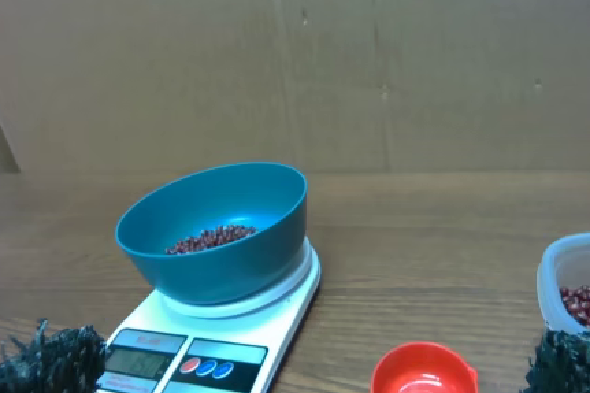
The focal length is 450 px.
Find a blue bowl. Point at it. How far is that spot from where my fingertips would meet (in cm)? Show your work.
Where the fingertips would meet: pixel (319, 352), depth ≈ 9.5 cm
Blue bowl: pixel (249, 193), depth ≈ 46.6 cm
Ahead = object depth − fingertip depth = 46.6 − 9.5 = 37.1 cm
Right of the fingertips ≈ -7.4 cm
Down from the fingertips ≈ -3.1 cm
Total distance = √(ahead² + right² + down²) = √(37.1² + (-7.4)² + (-3.1)²) = 38.0 cm
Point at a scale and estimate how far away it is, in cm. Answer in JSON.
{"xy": [195, 355], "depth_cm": 34.0}
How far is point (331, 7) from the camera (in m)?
0.58
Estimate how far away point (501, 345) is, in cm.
32.7
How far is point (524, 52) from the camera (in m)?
0.53
